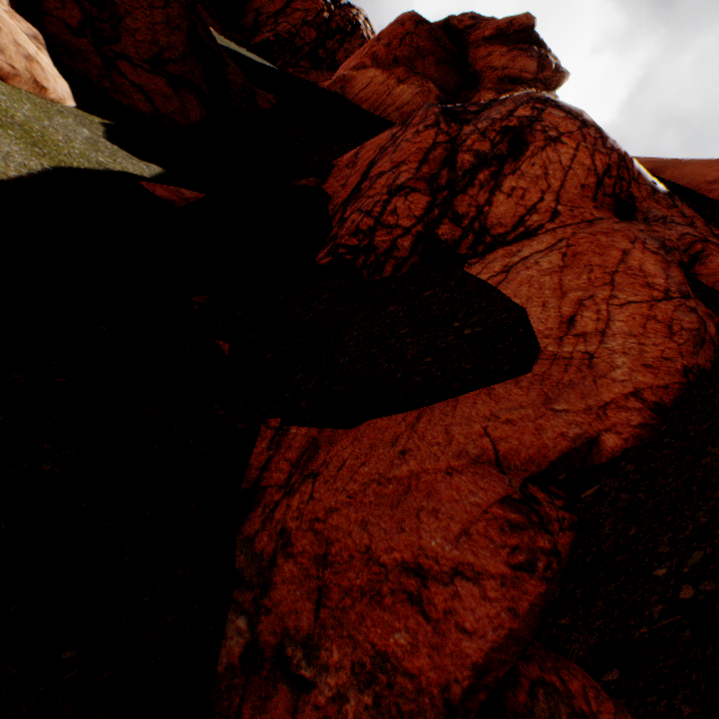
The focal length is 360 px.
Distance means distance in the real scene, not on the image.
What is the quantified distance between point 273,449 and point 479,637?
2.44 metres

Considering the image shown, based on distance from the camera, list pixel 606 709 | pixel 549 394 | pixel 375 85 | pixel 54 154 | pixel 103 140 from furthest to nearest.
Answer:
pixel 375 85, pixel 103 140, pixel 54 154, pixel 549 394, pixel 606 709

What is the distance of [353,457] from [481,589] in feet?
5.02

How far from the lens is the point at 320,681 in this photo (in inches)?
103

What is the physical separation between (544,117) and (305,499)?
270 inches

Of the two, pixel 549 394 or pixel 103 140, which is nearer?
pixel 549 394

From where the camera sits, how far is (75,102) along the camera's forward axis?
714 centimetres

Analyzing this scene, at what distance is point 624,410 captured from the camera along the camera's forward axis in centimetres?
357

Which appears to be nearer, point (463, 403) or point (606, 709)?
point (606, 709)

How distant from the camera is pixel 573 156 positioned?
559 centimetres

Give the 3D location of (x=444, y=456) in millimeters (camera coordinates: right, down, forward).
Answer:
(795, 911, 3371)

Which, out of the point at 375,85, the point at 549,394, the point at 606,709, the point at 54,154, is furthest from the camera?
the point at 375,85

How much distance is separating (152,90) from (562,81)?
61.9 ft

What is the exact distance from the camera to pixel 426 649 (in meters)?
2.54

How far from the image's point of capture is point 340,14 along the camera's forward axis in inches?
1287

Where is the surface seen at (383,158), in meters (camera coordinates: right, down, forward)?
(0.46, -3.80, 6.82)

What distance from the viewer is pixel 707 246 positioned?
5.05 m

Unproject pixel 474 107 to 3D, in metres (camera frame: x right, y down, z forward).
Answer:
(2.36, -5.16, 7.36)

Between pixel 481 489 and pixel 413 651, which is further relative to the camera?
pixel 481 489

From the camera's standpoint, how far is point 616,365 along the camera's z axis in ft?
12.4

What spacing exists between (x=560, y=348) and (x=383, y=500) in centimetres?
268

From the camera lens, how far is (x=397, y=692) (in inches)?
96.7

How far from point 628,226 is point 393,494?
16.7 ft
